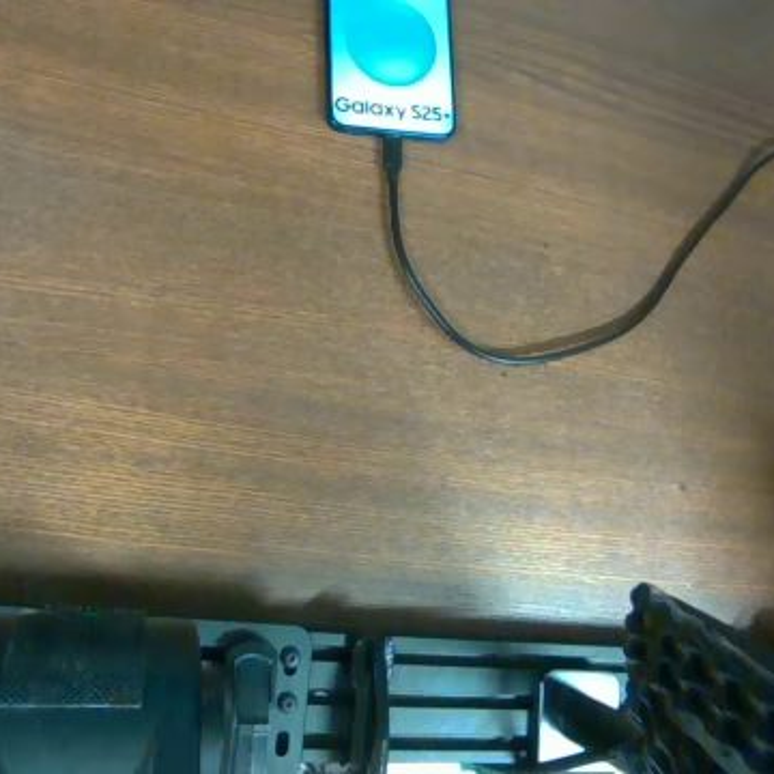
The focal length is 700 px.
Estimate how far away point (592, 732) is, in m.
0.321
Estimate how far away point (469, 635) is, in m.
0.376
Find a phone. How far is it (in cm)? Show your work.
Location: (392, 61)
Edges: (327, 69), (452, 69)
Size in the image = 452 − 327 = 125 px
True size ≈ 7.5 cm
Depth = focal length × true size / size in the image = 700 × 7.5 / 125 = 42.0 cm
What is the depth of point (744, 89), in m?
0.471
